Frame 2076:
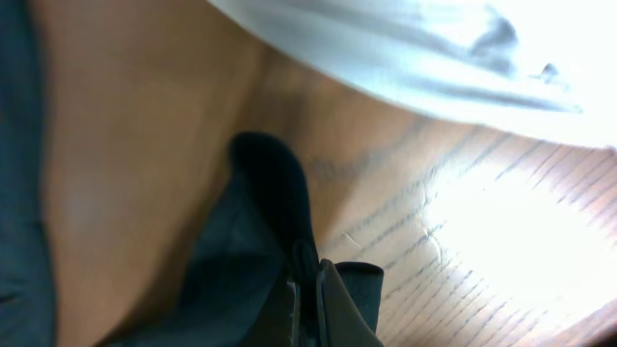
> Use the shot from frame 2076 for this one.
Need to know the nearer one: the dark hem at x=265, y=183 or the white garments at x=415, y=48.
white garments
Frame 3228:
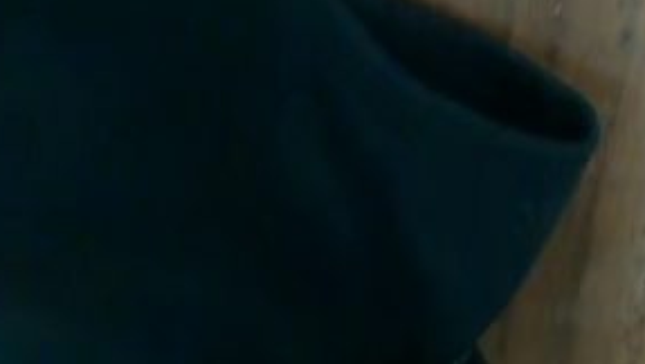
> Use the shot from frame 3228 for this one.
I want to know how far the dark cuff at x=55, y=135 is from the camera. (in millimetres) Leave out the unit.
98
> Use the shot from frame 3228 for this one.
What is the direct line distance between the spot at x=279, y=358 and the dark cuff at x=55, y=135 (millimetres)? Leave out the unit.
41
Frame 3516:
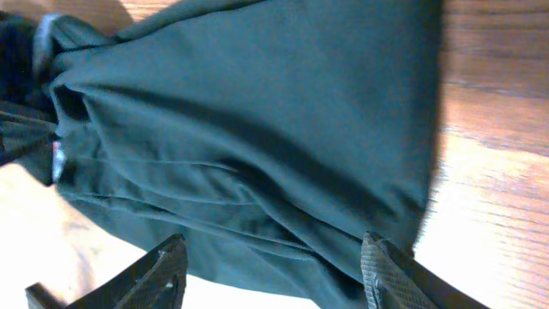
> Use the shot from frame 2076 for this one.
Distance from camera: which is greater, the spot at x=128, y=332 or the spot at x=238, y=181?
spot at x=128, y=332
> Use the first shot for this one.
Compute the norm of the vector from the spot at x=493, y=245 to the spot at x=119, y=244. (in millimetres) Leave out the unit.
265
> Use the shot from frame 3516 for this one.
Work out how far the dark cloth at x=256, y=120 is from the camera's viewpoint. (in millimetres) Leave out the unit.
198
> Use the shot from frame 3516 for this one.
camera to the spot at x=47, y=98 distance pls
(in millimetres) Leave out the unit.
322
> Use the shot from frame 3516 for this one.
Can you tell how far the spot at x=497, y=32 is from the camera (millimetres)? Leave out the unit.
128
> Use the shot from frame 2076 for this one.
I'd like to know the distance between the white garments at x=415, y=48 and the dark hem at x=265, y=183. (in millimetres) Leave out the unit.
112
